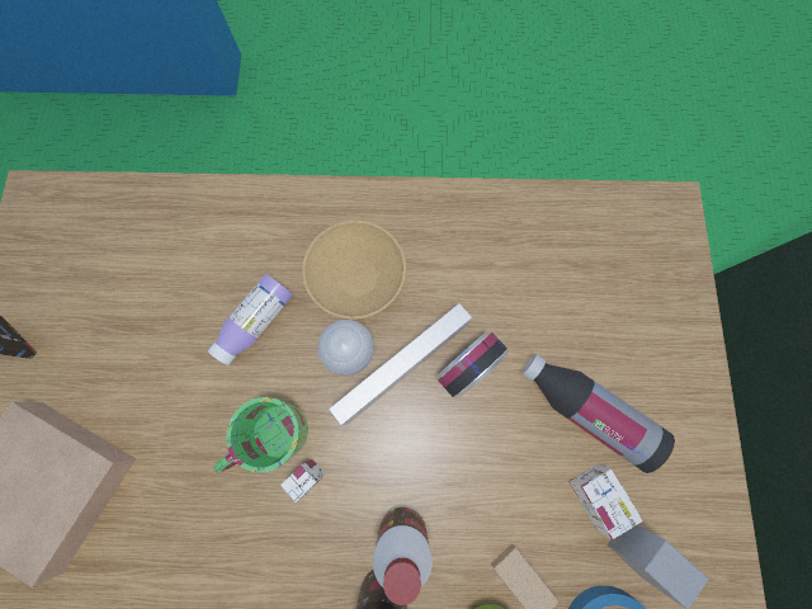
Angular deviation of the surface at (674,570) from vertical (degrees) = 90
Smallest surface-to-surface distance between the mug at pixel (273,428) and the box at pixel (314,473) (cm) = 1.3
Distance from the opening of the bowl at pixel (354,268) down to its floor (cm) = 3.5
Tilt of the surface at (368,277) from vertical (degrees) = 90
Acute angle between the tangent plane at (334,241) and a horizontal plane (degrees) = 46
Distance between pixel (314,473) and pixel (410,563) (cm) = 16.6
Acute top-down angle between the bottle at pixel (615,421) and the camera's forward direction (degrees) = 56
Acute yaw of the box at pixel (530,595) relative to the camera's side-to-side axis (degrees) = 51
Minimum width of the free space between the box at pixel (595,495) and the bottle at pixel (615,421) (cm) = 2.0
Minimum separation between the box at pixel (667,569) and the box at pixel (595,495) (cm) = 0.6
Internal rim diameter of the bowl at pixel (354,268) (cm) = 12.2
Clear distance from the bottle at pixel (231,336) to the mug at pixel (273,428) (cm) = 6.5
